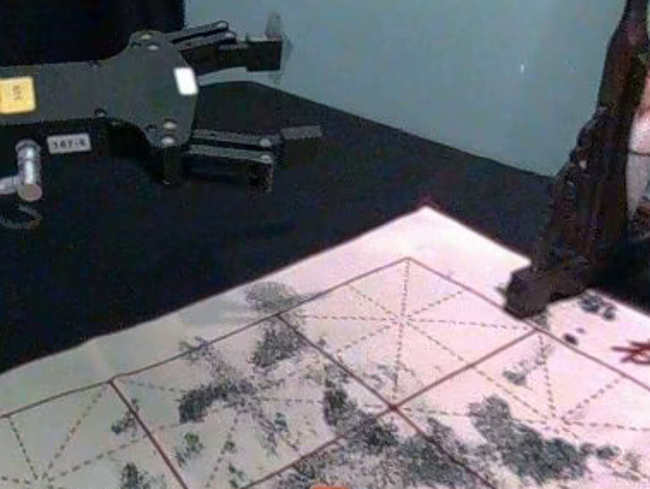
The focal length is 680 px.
What is the depth value of the surface at (341, 202)?
1: 50.2 cm
2: 72.8 cm
-> 1
whats closer to the camera the surface at (152, 443) or the surface at (363, 0)
1: the surface at (152, 443)
2: the surface at (363, 0)
-> 1
Who's farther from the camera here, the surface at (549, 228) or the surface at (573, 49)?
1: the surface at (549, 228)
2: the surface at (573, 49)
-> 2
